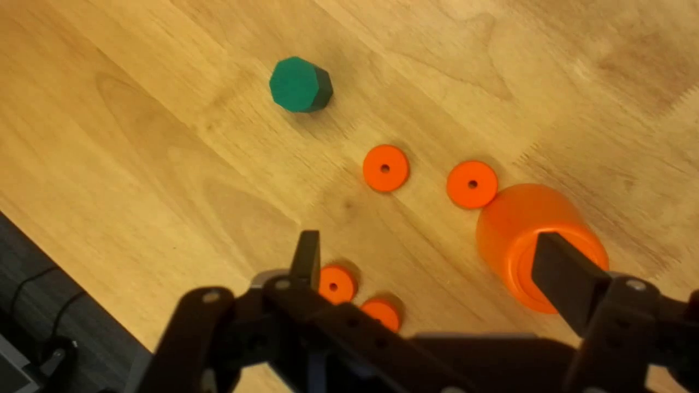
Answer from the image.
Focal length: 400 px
(1) How wide should I open the fingers to get around the green prism? Reply in plain English.
Solution: Probably around 0.048 m.
(2) How far do you reckon the upturned orange cup @ column 515, row 240 is from the green prism @ column 294, row 84? Reply in plain English.
Solution: About 0.184 m.
(3) Which would the camera see as farther away: the green prism or the upturned orange cup? Reply in plain English.
Solution: I think the green prism.
